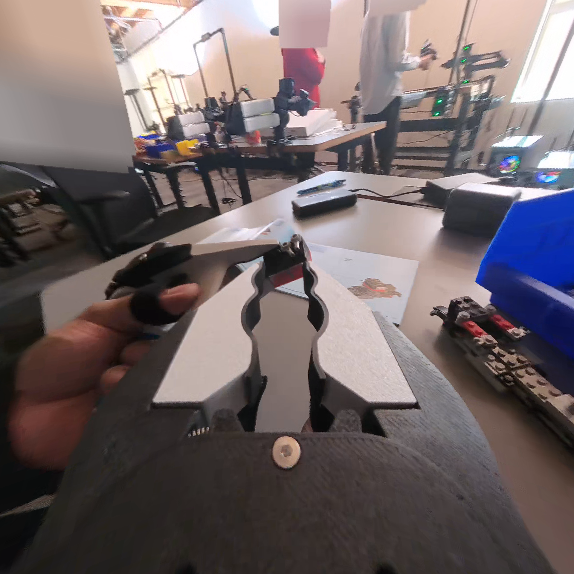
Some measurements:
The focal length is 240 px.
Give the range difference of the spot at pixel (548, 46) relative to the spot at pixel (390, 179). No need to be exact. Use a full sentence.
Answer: The camera's distance to the spot at pixel (548, 46) is greater than its distance to the spot at pixel (390, 179) by 68 in.
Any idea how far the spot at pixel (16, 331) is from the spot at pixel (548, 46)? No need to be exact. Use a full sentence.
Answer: The segment joining the spot at pixel (16, 331) and the spot at pixel (548, 46) has a length of 197 in.
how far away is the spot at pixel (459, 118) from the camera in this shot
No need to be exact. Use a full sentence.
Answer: The distance between the lens and the spot at pixel (459, 118) is 86 in.
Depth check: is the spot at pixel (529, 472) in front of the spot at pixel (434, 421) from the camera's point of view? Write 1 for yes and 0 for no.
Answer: 0
